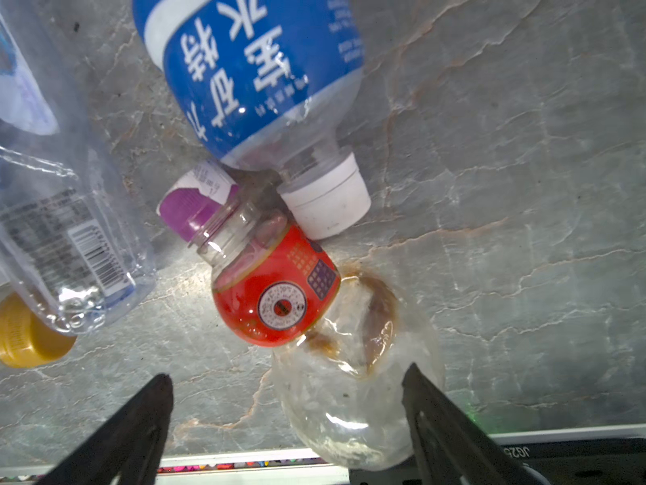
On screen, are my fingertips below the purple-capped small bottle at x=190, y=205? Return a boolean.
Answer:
True.
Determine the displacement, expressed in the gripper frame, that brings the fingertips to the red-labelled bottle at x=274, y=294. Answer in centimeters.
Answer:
Left: 0.4 centimeters / up: 2.5 centimeters / forward: 1.8 centimeters.
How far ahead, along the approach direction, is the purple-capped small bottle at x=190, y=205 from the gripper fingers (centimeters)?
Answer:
3.7 centimeters.
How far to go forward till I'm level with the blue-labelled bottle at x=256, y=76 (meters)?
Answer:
0.018 meters.
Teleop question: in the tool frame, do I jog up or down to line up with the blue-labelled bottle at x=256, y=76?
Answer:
Up.
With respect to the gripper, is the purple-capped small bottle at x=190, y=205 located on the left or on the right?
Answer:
Left.
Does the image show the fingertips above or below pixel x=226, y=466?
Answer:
Above.
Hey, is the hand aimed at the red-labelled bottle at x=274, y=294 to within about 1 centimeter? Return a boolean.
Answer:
False
